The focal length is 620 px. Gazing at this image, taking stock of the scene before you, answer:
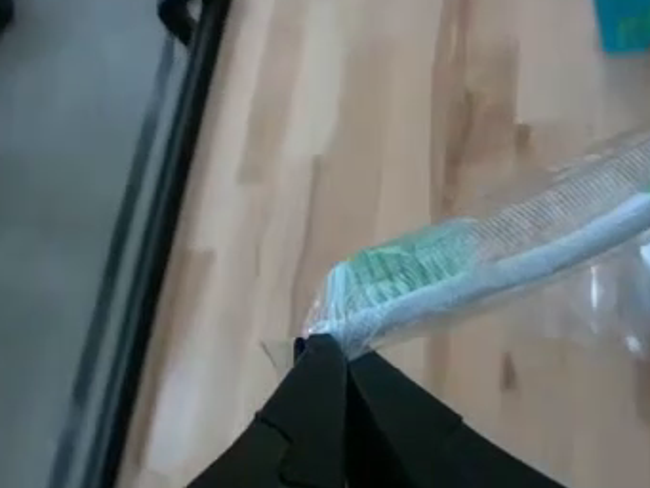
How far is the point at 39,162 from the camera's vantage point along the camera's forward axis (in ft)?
7.565

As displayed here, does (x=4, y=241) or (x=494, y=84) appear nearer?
(x=494, y=84)

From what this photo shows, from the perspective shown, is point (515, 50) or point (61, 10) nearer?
point (515, 50)

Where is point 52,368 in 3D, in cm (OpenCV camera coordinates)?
(-83.5, 38.2, 182.3)

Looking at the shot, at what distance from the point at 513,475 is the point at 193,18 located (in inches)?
24.04

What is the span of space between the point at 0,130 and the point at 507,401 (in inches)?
108.25

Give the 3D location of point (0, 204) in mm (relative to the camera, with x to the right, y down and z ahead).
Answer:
(-1276, -153, 2345)

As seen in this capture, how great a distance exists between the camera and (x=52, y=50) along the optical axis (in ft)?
8.465

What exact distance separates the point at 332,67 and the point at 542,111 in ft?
0.565

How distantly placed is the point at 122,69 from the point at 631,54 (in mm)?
2151

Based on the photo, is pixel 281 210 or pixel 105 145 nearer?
pixel 281 210

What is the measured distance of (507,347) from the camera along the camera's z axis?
0.341 meters

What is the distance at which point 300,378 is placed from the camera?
8.9 cm

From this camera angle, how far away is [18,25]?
2853 millimetres

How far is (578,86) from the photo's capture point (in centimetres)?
37.9

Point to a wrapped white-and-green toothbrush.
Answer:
[584, 197]

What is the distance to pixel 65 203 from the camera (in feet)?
6.946

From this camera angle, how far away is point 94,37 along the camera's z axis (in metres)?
2.437
